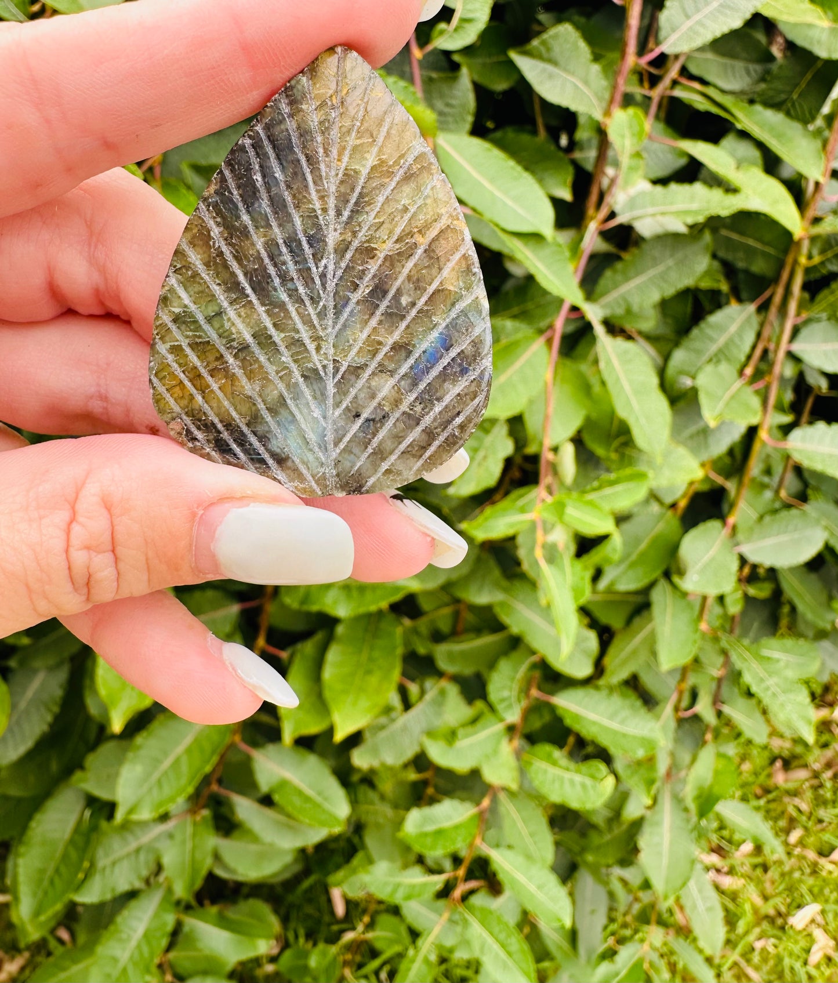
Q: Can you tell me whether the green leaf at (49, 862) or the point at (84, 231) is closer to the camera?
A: Between the green leaf at (49, 862) and the point at (84, 231), the lens is nearest to the point at (84, 231).
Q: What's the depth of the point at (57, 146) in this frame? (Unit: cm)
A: The point at (57, 146) has a depth from the camera of 25.7cm.
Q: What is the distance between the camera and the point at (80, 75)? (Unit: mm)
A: The camera sees the point at (80, 75) at a depth of 248mm.
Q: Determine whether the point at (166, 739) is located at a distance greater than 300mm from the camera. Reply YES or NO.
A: YES
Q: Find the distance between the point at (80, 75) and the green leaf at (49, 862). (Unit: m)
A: Measured point to point, the point at (80, 75) and the green leaf at (49, 862) are 0.284m apart.
